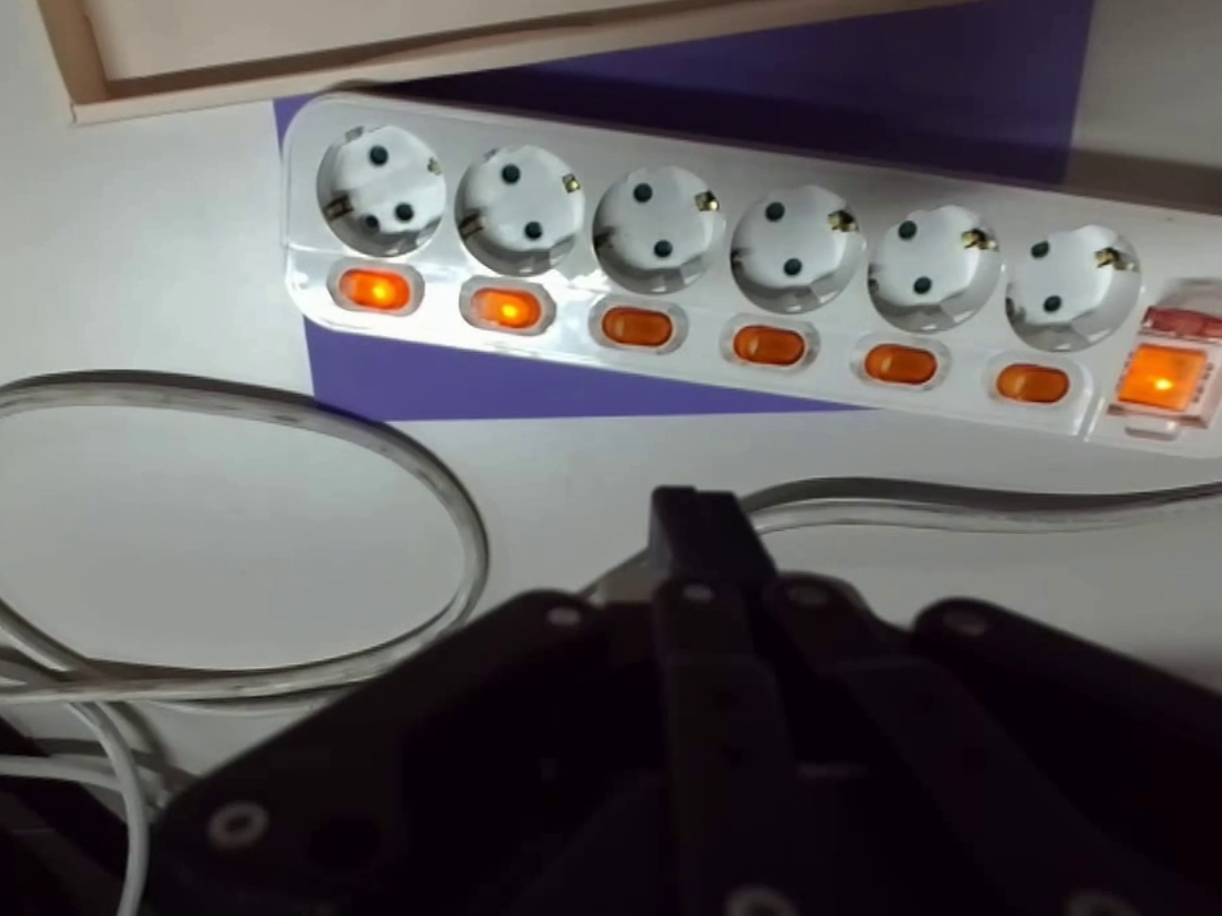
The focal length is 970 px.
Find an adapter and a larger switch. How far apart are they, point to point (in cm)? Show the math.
Adapter: at (810, 282), depth ≈ 31.0 cm
Larger switch: at (1162, 377), depth ≈ 29.9 cm
Offset across the image ≈ 11.0 cm
Depth offset = 31.0 − 29.9 = 1.1 cm
Straight-line distance = √(offset across the image² + depth offset²) = √(11.0² + 1.1²) = 11.1 cm
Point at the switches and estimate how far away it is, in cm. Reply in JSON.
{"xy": [769, 344], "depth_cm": 30.4}
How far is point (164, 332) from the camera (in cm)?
35.3
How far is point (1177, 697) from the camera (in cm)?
10.6
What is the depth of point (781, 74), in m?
0.308
